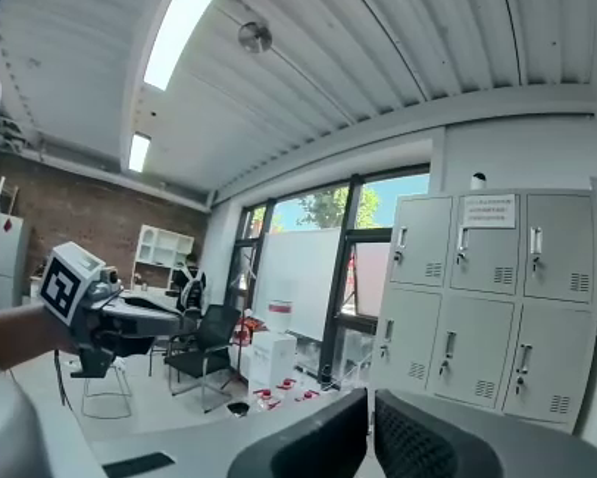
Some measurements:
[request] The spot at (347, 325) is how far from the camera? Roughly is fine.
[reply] 2.0m.
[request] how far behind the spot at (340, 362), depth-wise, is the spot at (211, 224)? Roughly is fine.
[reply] 3.0m.
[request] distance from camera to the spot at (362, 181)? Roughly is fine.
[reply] 2.4m.
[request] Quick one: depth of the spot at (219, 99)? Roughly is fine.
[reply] 2.3m.
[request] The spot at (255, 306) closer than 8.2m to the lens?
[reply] Yes.
